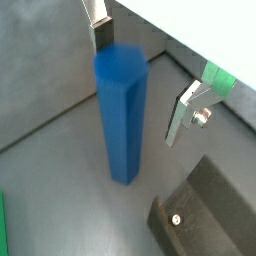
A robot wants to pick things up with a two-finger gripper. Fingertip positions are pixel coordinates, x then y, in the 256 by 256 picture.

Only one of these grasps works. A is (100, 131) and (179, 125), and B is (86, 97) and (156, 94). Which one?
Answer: B

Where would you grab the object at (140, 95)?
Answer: [[88, 93], [154, 89]]

